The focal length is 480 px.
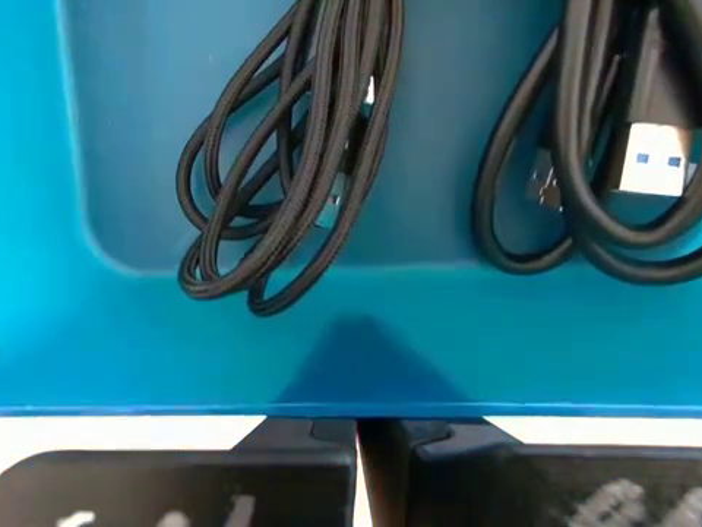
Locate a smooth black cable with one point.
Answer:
(622, 163)

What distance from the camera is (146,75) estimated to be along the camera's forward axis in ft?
0.407

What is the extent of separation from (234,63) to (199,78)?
0.034ft

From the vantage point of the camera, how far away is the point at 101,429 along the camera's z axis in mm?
138

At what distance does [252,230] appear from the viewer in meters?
0.124

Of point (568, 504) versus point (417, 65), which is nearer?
point (568, 504)

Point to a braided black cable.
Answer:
[287,176]

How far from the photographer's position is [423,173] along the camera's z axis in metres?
0.129

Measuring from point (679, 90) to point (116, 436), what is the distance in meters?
0.171

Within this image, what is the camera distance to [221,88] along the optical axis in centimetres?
12.4

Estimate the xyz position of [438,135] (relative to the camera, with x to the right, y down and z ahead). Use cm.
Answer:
(2.3, -3.4, 12.8)

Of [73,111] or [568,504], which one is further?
[73,111]

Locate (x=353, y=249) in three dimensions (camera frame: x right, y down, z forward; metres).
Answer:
(0.000, -0.004, 0.133)

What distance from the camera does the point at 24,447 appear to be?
0.138 metres

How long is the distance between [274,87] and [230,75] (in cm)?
1.3

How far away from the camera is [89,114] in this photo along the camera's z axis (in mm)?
126

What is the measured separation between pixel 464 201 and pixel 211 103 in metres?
0.073

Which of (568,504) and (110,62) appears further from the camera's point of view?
(110,62)

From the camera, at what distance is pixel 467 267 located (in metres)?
0.133
